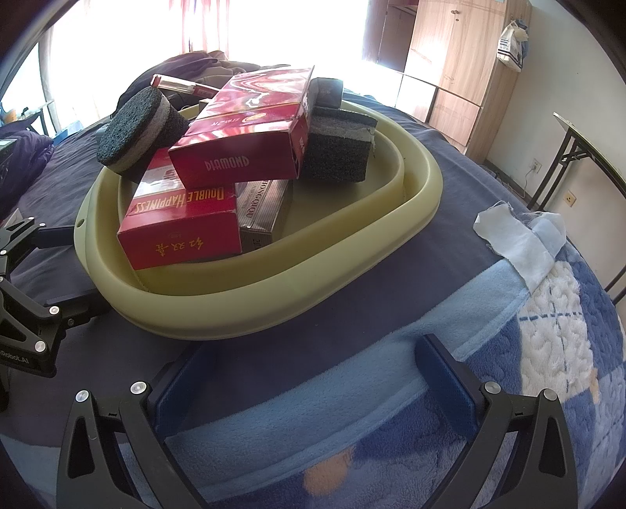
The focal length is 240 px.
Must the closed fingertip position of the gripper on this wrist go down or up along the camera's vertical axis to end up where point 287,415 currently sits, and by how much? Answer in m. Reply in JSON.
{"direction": "down", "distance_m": 0.031}

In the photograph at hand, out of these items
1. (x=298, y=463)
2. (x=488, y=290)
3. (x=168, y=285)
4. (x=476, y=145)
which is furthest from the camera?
(x=476, y=145)

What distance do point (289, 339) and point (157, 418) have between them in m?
0.074

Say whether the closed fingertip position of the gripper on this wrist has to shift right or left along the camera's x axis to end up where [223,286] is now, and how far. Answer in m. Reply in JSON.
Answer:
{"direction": "left", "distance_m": 0.037}

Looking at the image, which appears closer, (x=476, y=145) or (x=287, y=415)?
(x=287, y=415)

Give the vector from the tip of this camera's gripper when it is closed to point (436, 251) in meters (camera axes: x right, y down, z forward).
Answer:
(0.088, -0.041, 0.022)

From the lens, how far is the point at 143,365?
9.8 cm

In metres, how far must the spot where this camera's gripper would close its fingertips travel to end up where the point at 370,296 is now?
0.037

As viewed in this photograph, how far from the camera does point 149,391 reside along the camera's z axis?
2.49 inches

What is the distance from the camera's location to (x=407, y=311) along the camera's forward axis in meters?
0.125

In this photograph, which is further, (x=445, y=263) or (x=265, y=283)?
(x=445, y=263)

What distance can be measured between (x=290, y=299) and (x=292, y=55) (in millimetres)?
1365

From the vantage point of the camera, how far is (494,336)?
106 mm

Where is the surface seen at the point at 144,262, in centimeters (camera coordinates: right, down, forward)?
(-7.1, 0.2, 8.9)

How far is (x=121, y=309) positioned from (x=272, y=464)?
8.8 cm

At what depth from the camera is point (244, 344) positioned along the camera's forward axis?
0.113 metres

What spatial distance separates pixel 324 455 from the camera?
7.6 cm

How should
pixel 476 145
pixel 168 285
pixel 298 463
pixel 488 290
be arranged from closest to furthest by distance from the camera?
pixel 298 463 → pixel 168 285 → pixel 488 290 → pixel 476 145

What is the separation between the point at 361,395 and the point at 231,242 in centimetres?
8.5

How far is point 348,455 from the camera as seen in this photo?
79mm

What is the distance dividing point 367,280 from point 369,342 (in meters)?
0.036

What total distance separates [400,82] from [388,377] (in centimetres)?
166.5

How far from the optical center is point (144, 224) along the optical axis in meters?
0.079

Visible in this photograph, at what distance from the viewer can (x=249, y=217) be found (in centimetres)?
11.1

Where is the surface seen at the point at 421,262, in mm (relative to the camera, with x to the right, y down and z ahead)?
(74, 2, 145)

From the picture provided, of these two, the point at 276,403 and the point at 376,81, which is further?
the point at 376,81

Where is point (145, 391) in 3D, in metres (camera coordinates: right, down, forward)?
(-0.057, 0.047, 0.062)
